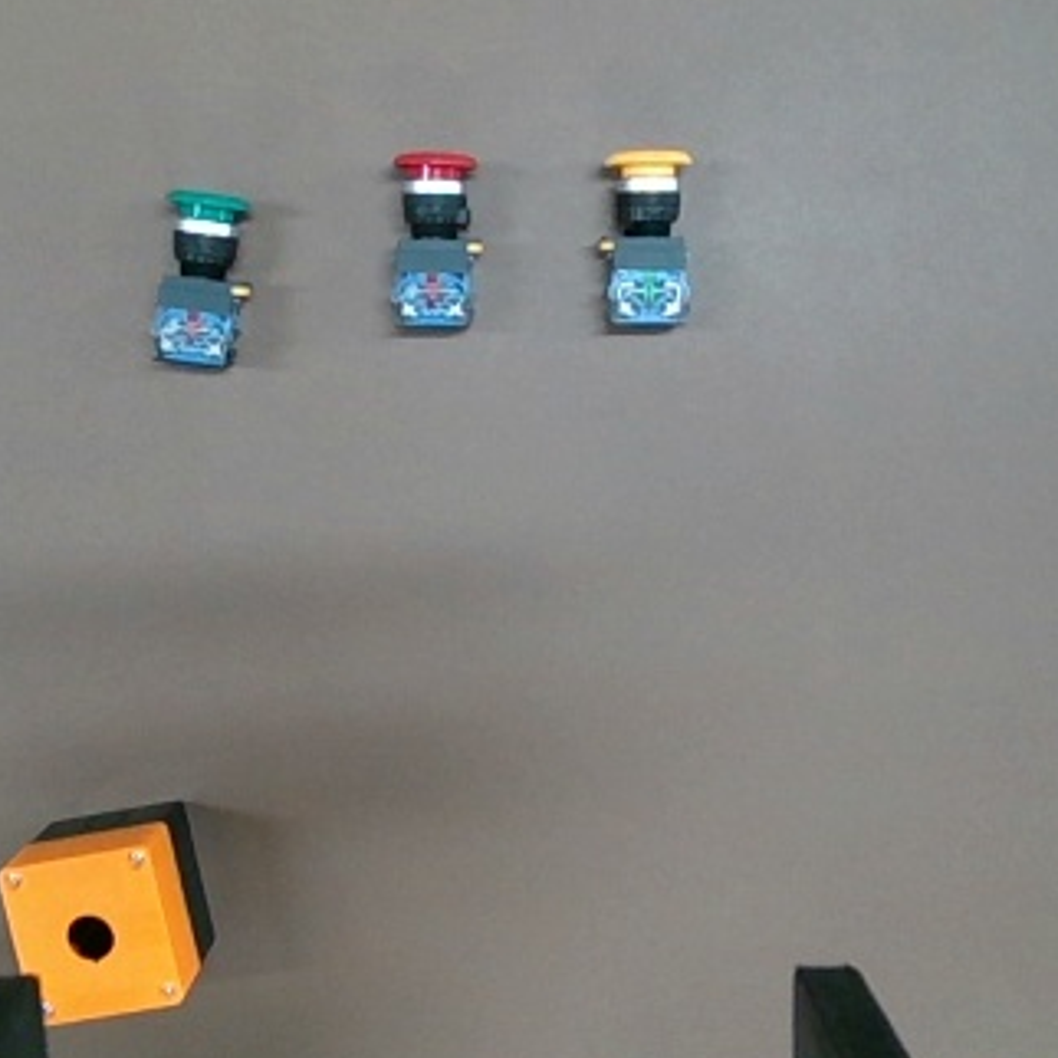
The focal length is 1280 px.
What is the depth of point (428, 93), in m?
0.589
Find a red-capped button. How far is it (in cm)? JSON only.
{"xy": [425, 162], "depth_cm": 56.9}
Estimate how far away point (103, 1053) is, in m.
0.659
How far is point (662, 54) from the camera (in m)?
0.585
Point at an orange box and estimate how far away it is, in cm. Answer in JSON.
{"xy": [106, 905], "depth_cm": 58.2}
